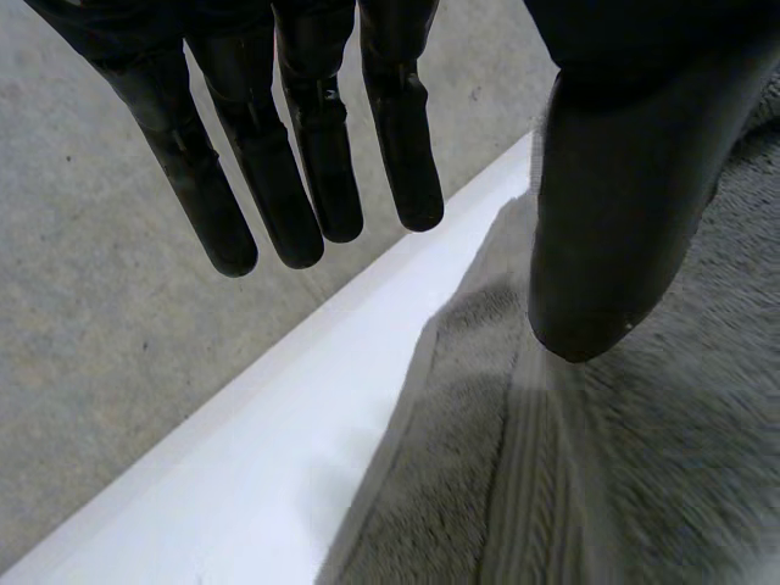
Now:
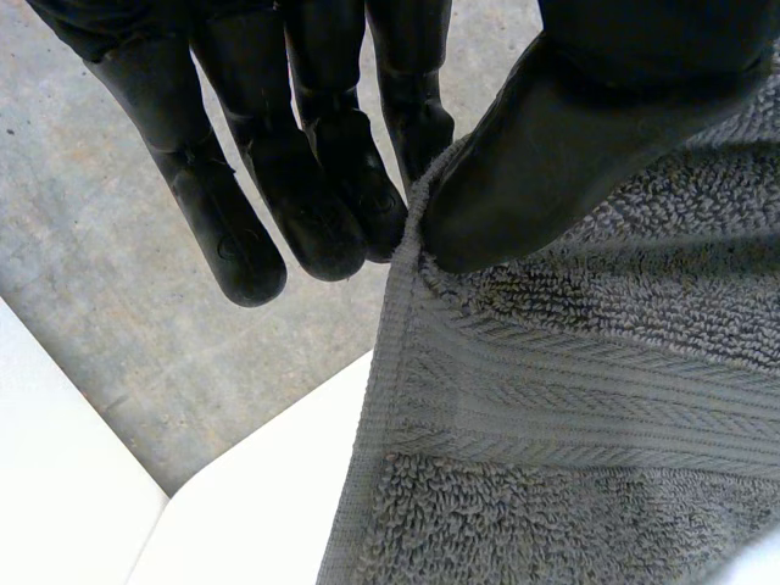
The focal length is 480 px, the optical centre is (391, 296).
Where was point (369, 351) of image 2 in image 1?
[178, 426]
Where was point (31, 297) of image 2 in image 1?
out of view
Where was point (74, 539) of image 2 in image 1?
out of view
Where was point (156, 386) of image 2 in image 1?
out of view
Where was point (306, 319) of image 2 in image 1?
[94, 400]
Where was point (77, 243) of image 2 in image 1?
out of view
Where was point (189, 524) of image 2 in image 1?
out of view
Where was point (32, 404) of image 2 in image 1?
out of view
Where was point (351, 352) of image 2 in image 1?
[156, 431]
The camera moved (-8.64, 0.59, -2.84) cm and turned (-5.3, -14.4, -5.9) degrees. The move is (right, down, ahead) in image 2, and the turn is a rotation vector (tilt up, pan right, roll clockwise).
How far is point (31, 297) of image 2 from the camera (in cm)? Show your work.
Match in image 1: out of view, so can't triangulate
Estimated depth: about 57.9 cm
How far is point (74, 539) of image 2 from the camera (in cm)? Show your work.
Match in image 1: out of view, so can't triangulate
Estimated depth: about 42.6 cm
